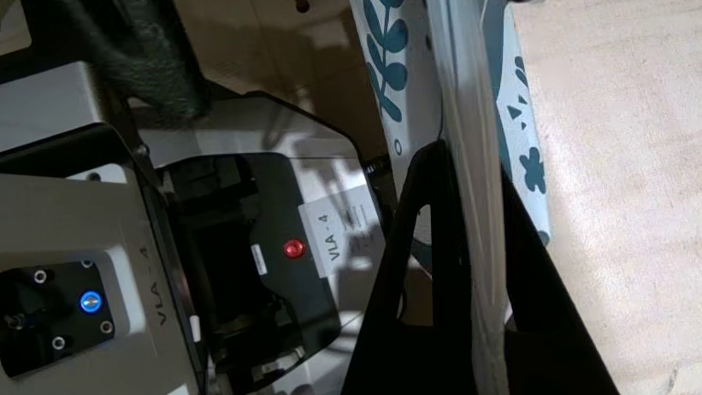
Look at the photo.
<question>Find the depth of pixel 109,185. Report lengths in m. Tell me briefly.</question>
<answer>Roughly 0.412 m.</answer>
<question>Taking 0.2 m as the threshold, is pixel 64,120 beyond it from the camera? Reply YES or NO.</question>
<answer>YES</answer>
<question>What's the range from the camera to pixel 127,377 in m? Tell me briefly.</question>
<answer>Estimated at 0.356 m.</answer>
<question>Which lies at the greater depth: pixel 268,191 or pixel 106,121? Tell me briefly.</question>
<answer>The more distant is pixel 268,191.</answer>
